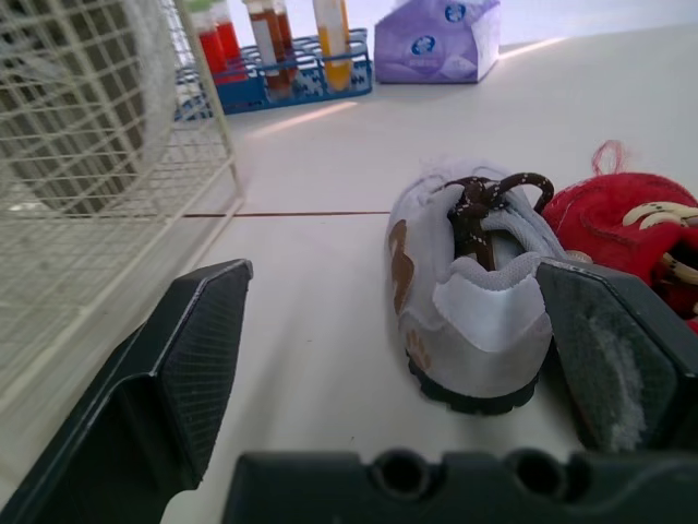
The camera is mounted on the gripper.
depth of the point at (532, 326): 131 mm
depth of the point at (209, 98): 292 mm
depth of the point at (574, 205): 165 mm
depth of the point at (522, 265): 131 mm
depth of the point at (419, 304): 150 mm
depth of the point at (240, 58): 521 mm
